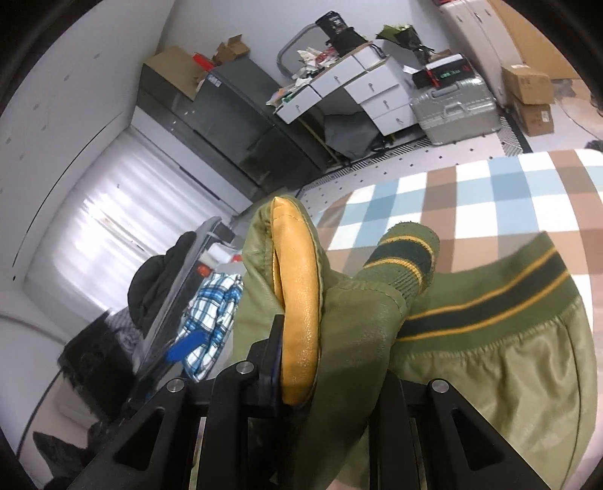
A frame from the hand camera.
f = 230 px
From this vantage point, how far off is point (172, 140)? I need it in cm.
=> around 216cm
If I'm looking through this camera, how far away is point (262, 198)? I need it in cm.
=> around 266cm
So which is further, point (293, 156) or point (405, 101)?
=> point (293, 156)
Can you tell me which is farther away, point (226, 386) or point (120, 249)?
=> point (120, 249)
